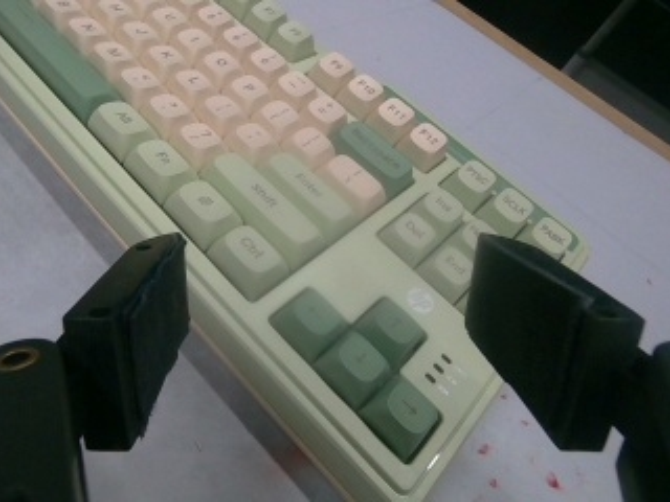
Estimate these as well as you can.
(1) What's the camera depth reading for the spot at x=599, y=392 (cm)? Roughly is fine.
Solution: about 7 centimeters
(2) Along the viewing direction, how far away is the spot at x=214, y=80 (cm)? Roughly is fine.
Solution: about 19 centimeters
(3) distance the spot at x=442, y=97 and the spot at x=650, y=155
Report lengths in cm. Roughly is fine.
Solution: about 18 centimeters
